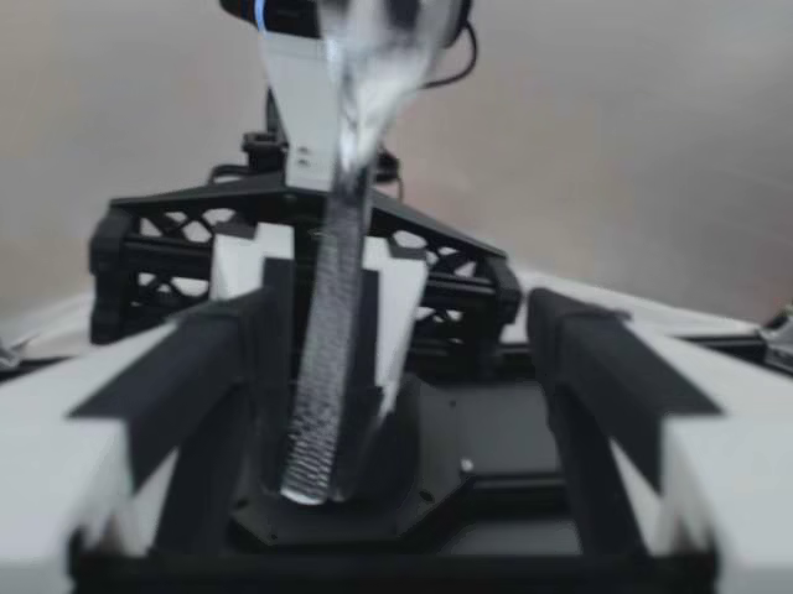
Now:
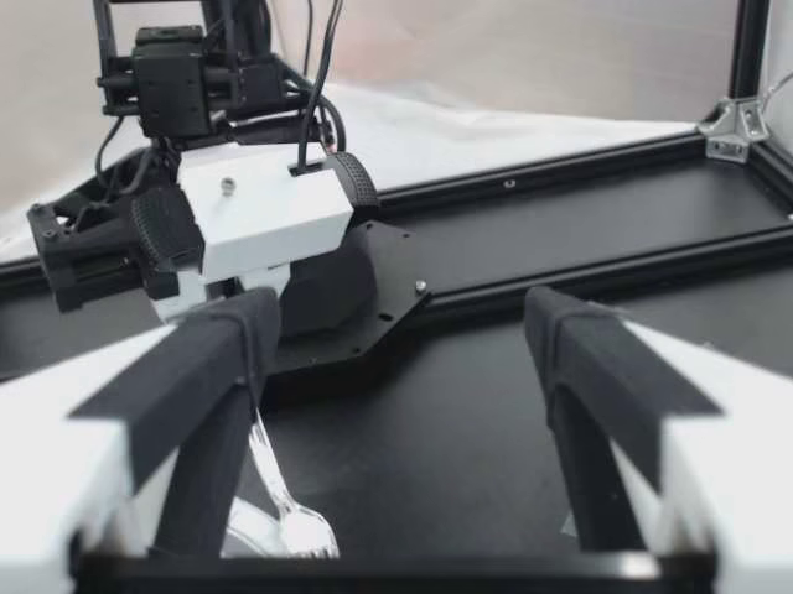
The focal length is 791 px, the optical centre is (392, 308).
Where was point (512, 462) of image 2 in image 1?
out of view
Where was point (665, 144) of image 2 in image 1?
[724, 343]
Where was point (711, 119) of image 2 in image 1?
[773, 325]
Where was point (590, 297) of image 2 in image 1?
hidden
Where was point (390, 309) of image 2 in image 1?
[432, 488]
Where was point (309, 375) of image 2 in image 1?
[338, 549]
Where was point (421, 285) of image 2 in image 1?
[467, 466]
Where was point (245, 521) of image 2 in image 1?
out of view
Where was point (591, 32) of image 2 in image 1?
[661, 220]
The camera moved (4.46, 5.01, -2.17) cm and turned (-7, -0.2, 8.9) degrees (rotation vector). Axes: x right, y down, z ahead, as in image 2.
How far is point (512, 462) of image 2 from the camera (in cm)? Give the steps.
In image 1: out of view, so can't triangulate
Depth by eye ≈ 47.5 cm
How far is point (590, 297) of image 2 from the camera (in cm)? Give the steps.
In image 1: hidden, so can't triangulate
Depth by eye ≈ 58.9 cm
